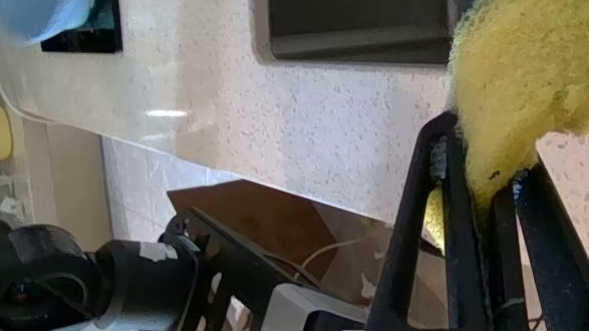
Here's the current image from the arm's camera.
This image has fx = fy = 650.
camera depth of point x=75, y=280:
0.602 meters
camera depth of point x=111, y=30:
0.788 meters
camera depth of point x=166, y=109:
0.692 meters
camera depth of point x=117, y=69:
0.788 meters
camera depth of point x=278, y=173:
0.521 meters
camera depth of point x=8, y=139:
1.304 meters
